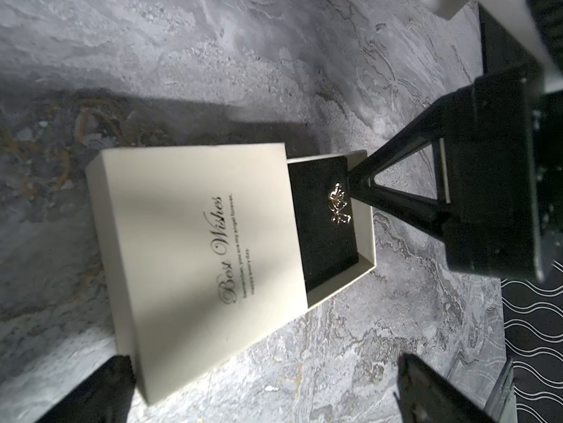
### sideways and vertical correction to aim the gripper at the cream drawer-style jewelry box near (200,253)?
left by 0.024 metres, then up by 0.029 metres

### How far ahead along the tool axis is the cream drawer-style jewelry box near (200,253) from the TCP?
0.024 metres

